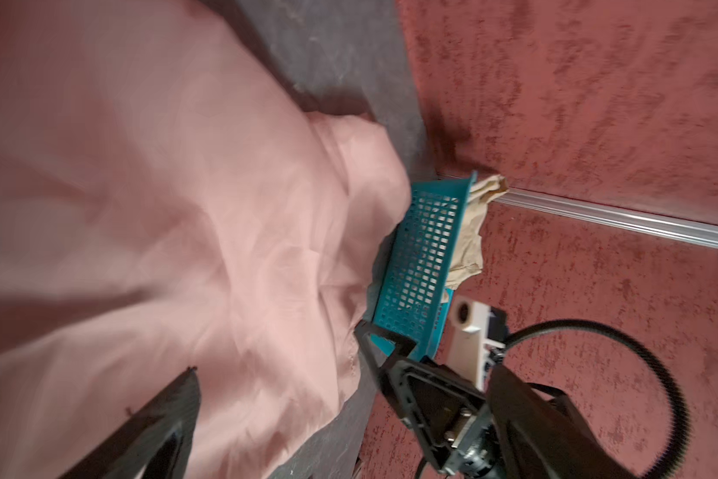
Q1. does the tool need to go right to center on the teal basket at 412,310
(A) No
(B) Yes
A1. B

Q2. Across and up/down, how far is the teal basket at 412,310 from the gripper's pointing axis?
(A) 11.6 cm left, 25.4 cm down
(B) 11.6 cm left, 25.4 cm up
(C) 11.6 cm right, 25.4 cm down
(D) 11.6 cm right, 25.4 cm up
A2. C

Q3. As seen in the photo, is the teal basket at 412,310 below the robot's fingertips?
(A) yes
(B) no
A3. B

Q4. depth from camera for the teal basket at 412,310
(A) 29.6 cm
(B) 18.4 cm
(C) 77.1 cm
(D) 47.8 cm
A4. D

